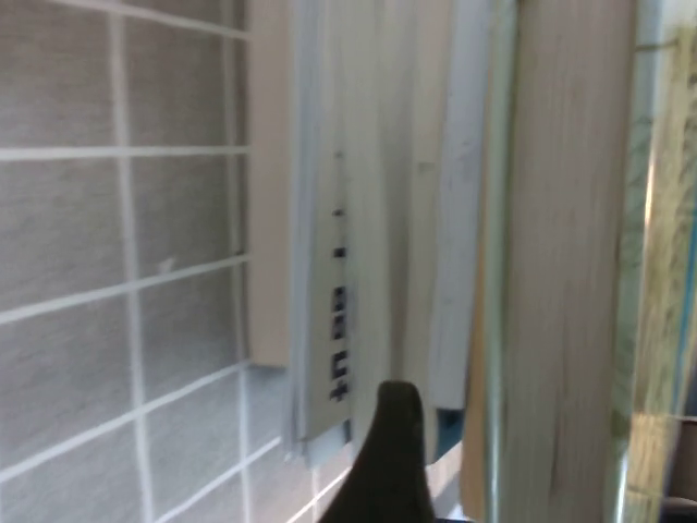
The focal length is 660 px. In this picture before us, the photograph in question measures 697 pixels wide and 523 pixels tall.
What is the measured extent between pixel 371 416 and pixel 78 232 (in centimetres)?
11.5

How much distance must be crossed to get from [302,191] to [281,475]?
5.17 inches

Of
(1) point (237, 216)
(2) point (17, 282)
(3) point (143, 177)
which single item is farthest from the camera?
(1) point (237, 216)

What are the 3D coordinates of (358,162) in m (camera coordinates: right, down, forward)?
(0.005, -0.035, 0.215)

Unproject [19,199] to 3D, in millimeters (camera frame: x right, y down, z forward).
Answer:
(-83, -18, 170)

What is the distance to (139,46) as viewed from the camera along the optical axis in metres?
0.201

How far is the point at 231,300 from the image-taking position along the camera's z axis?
0.796 feet

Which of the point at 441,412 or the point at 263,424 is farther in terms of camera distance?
the point at 263,424

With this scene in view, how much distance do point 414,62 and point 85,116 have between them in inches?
4.16

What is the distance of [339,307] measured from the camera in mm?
223

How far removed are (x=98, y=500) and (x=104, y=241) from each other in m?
0.077

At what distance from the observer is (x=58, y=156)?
0.179 metres

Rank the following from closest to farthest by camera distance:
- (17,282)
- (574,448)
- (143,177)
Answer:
(574,448) < (17,282) < (143,177)

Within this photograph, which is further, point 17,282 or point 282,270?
point 282,270

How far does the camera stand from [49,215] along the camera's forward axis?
17.7 cm

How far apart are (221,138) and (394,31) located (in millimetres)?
70

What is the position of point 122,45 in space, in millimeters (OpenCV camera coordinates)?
(-65, -67, 195)

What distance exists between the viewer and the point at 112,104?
7.60 inches

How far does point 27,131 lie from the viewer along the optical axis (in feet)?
0.561

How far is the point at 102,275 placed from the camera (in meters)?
0.193

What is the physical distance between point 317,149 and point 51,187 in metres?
0.078

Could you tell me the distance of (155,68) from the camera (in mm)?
206
